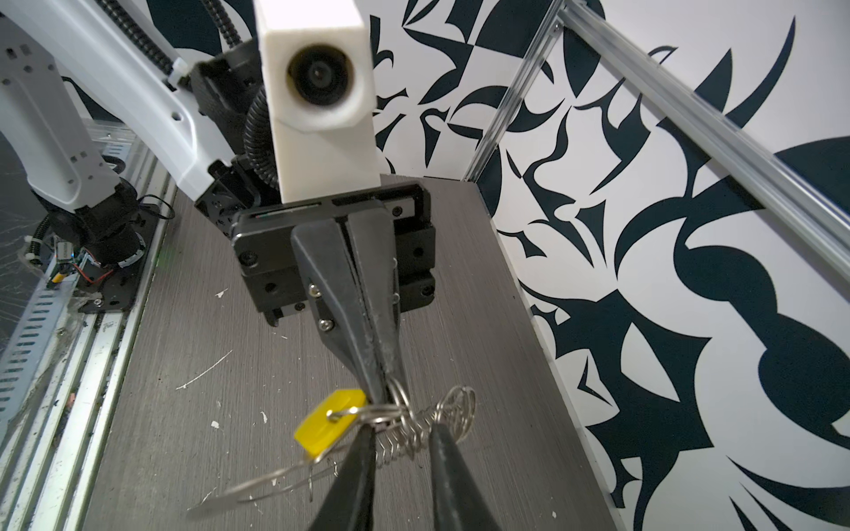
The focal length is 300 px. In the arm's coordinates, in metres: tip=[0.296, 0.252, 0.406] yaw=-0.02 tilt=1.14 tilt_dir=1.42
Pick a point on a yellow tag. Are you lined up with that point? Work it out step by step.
Yellow tag: pixel (352, 397)
Spot straight below the gripper: (402, 438)
Error right in the picture ≈ -0.016 m
Error up in the picture ≈ 0.014 m
Picture right, in the arm's axes = (cos(yaw), sin(yaw)) = (cos(-0.02), sin(-0.02)) = (1.000, -0.020)
Picture up, in the arm's axes = (-sin(yaw), cos(yaw)) = (0.020, 1.000)
Move = error right * picture right + error up * picture up = -0.016 * (1.000, -0.020) + 0.014 * (0.020, 1.000) = (-0.016, 0.014) m
Goal = tip + move = (0.296, 0.252) + (-0.016, 0.014) = (0.280, 0.266) m
Distance to move = sqrt((-0.016)^2 + 0.014^2) = 0.021 m
Lined up (within 0.02 m)? 0.021 >= 0.02, so no
